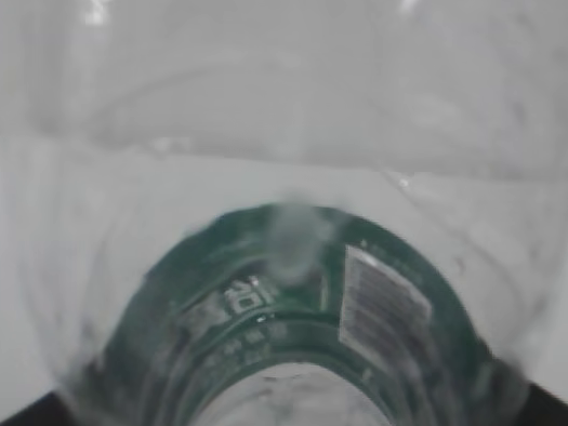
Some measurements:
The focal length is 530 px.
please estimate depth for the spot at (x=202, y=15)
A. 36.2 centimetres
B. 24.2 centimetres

A

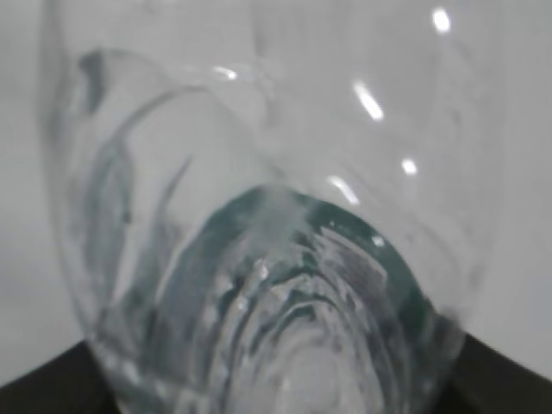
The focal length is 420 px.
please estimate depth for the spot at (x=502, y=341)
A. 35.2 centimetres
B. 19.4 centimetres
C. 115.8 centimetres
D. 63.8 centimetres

A

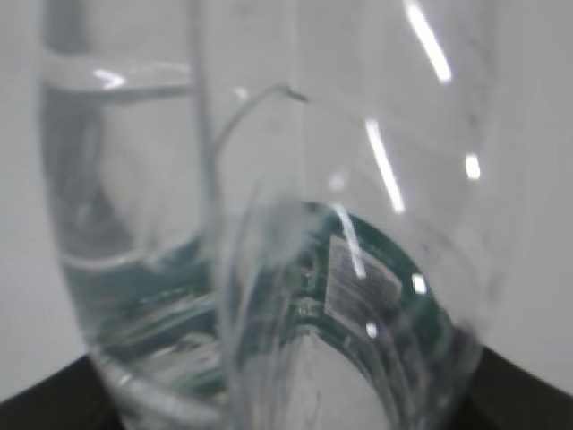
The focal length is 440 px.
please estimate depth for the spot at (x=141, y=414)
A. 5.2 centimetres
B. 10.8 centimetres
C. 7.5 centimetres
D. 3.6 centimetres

C

